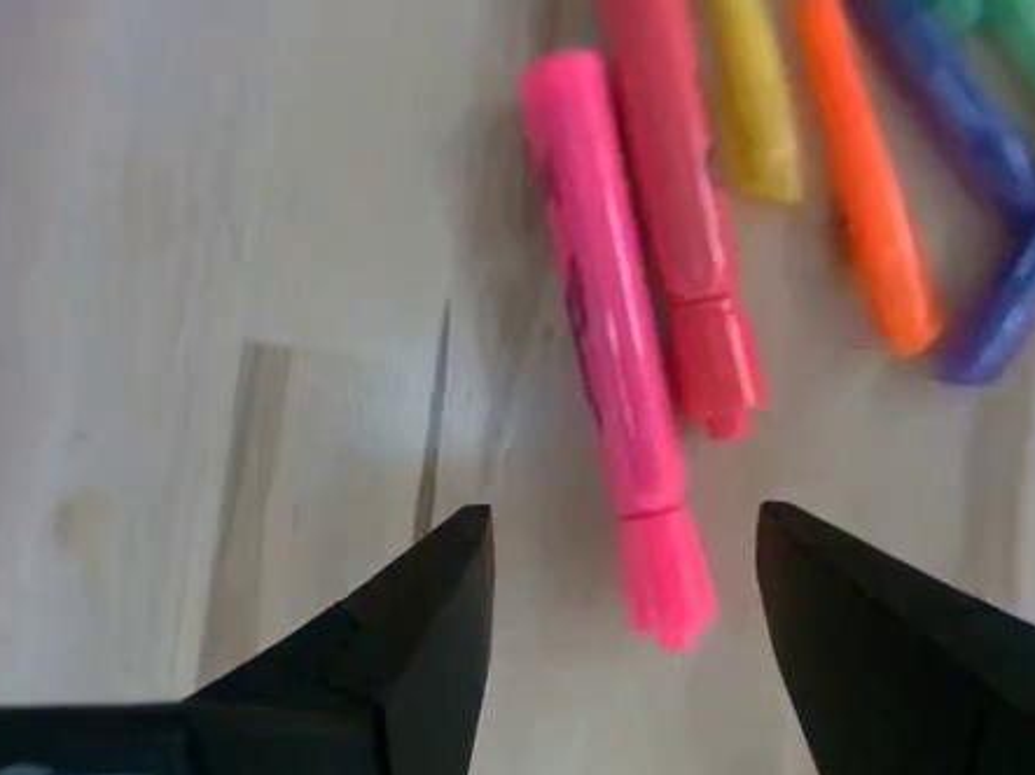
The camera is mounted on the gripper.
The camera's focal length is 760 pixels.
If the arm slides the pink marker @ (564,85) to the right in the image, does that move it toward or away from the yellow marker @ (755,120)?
toward
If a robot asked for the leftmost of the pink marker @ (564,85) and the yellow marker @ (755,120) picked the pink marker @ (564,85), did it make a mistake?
no
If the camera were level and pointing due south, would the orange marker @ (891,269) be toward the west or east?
west
